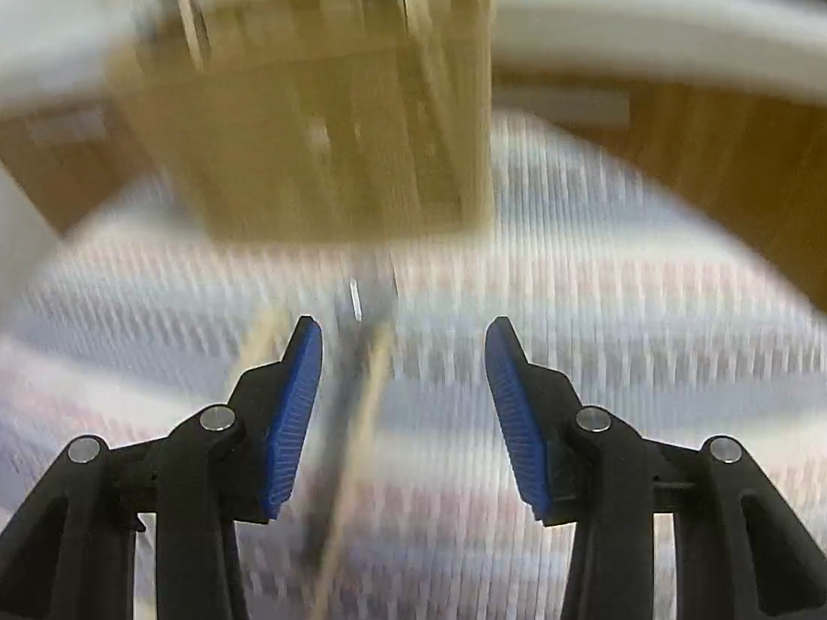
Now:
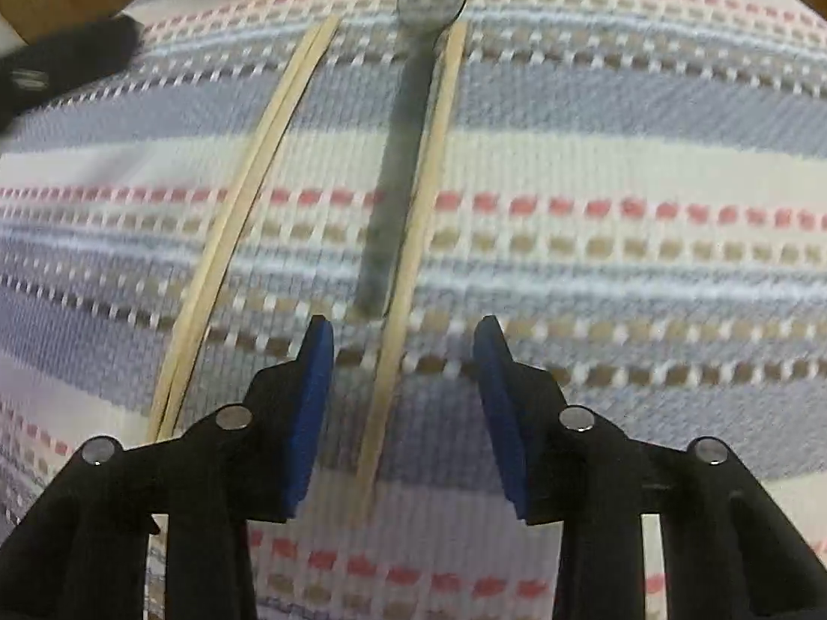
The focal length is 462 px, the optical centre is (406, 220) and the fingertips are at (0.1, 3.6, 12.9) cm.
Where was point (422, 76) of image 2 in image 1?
[352, 376]
